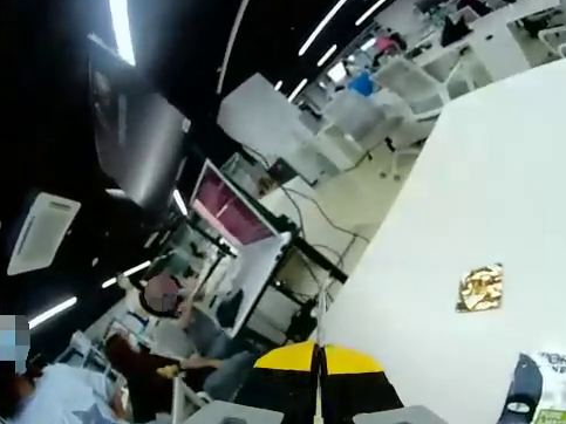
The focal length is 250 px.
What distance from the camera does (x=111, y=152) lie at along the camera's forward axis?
60.6 centimetres

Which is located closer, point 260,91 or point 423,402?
point 423,402

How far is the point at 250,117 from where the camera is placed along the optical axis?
4102mm

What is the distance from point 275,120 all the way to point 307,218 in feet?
8.869

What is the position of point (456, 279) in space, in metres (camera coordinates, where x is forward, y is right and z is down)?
(0.266, 0.232, 0.089)

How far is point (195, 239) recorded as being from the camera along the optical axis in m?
5.428

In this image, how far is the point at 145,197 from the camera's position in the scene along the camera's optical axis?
0.713 m

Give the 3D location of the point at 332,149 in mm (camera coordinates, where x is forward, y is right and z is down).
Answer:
(3292, 660, -869)

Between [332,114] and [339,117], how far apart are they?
9.6 cm

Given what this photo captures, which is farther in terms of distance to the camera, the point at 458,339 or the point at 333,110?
the point at 333,110

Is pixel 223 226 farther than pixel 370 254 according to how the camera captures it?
Yes

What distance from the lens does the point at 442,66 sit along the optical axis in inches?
59.00

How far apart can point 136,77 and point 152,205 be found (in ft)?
1.565

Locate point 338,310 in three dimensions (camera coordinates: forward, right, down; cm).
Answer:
(43.6, 10.2, 18.8)

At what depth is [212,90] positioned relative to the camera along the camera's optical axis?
144.93 inches

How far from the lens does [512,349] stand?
0.444 ft

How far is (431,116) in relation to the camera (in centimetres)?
143.3

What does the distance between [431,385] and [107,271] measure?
5.747m

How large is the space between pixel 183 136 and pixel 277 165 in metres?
3.951

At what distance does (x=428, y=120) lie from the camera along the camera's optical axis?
1491mm

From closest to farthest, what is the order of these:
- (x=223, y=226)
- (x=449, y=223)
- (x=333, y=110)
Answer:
(x=449, y=223), (x=223, y=226), (x=333, y=110)

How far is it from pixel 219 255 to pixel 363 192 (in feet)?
5.811

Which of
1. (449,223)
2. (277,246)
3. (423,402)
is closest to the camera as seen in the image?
(423,402)
